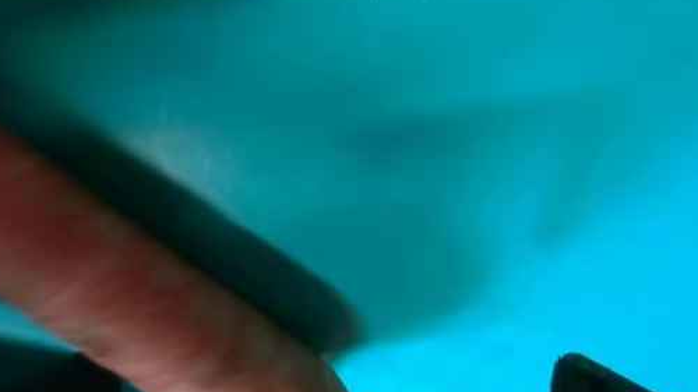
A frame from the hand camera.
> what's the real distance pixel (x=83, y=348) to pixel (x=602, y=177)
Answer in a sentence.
They're about 11.3 centimetres apart.
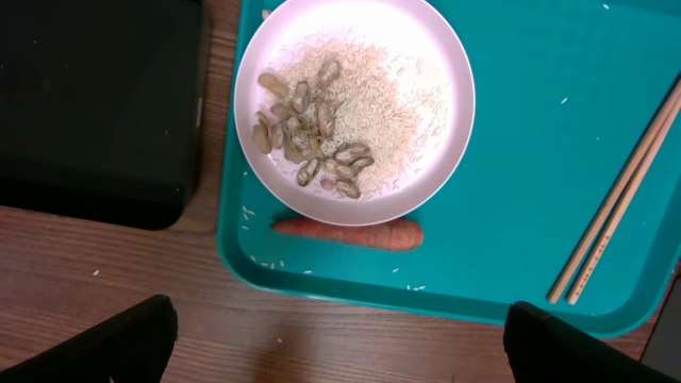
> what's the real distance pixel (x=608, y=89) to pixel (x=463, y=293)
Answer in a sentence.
They're about 21.6 centimetres apart.
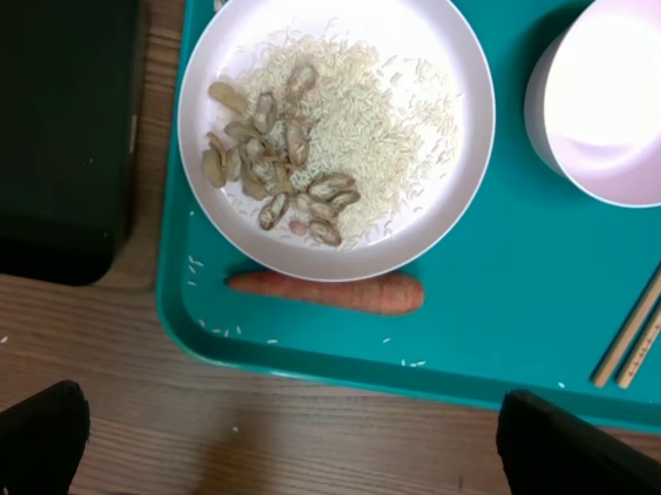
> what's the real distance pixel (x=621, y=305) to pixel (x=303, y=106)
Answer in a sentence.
They're about 26.0 centimetres apart.
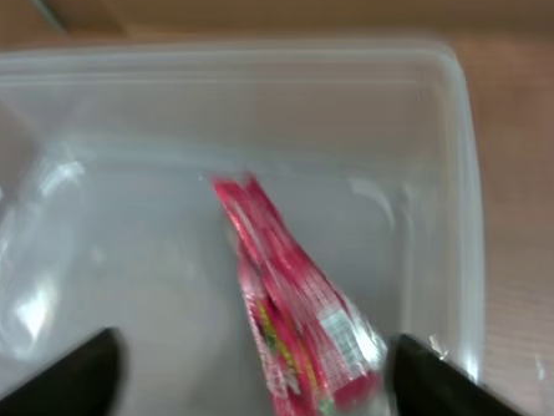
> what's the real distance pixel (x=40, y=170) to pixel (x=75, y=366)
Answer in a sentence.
They're about 31.4 centimetres apart.
